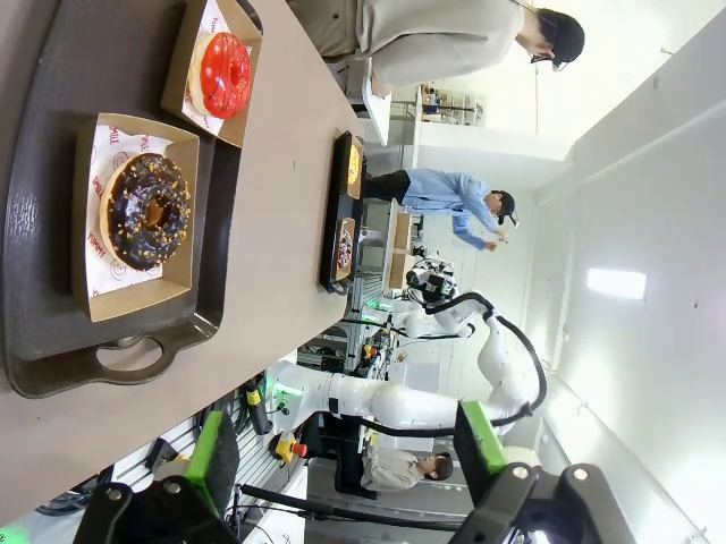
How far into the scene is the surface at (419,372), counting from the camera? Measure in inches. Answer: 126.3 inches
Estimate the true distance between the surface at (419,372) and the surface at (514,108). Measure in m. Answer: 3.421 metres
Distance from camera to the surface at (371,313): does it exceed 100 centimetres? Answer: yes
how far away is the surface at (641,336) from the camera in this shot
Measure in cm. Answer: 239.9 centimetres
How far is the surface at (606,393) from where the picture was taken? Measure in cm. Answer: 280.4 centimetres
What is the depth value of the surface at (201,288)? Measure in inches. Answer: 17.6 inches
